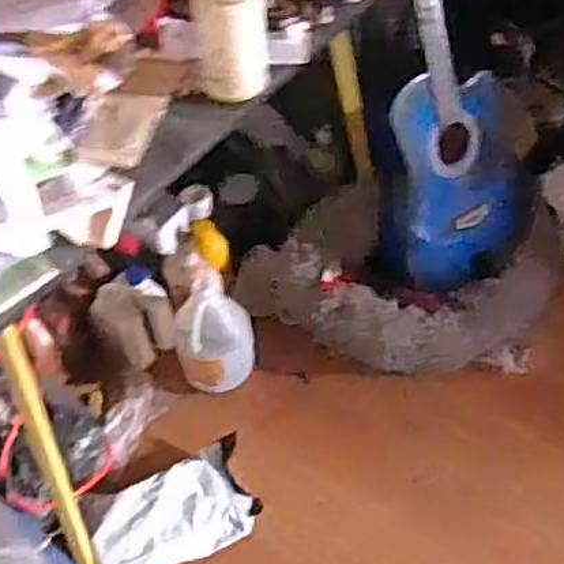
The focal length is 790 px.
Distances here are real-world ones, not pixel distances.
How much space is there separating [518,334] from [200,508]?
712mm

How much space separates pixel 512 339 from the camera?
1.607 m

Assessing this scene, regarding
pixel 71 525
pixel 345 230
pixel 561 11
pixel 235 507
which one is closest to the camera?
pixel 71 525

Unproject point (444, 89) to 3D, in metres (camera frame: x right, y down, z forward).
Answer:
(0.309, -0.368, 1.495)

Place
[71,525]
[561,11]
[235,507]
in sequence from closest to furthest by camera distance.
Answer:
[71,525] < [235,507] < [561,11]

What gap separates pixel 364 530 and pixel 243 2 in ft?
3.157

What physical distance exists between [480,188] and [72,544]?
994mm

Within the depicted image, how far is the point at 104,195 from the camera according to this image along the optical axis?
91.5 cm

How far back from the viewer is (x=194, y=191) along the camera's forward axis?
5.401ft

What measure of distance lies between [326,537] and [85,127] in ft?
2.794

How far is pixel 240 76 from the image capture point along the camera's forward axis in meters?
0.993

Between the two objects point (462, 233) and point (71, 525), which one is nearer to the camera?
point (71, 525)

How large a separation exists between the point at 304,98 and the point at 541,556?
1027 millimetres

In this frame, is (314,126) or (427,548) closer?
(427,548)

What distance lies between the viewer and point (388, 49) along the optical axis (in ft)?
5.109

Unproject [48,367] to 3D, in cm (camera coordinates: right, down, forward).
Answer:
(-46.3, 16.6, 156.3)

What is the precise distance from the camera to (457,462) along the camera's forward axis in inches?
59.64

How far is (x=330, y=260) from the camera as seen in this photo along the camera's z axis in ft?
5.267

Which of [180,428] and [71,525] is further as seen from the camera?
[180,428]

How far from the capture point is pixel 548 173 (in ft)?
5.844

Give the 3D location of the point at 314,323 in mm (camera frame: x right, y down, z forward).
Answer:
(64, 81, 1599)

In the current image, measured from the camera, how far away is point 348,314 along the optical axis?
1.575m

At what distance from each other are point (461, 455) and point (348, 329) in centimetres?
31.6
